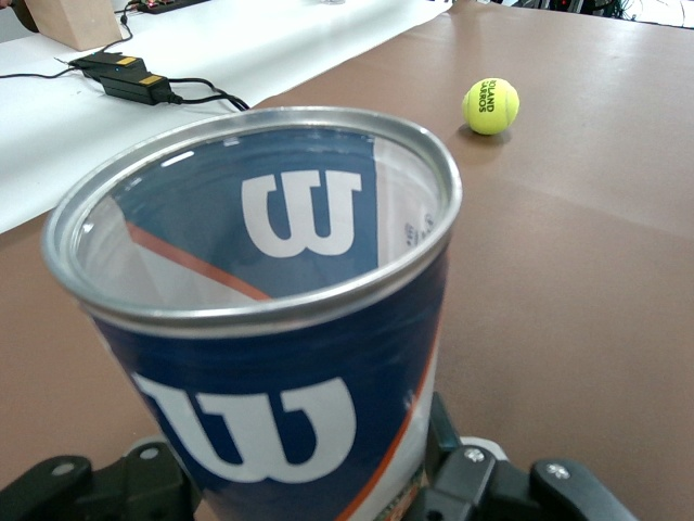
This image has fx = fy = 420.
Q: Operator question: is the blue Wilson tennis ball can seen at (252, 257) on the right of the gripper? Reply YES or NO.
A: NO
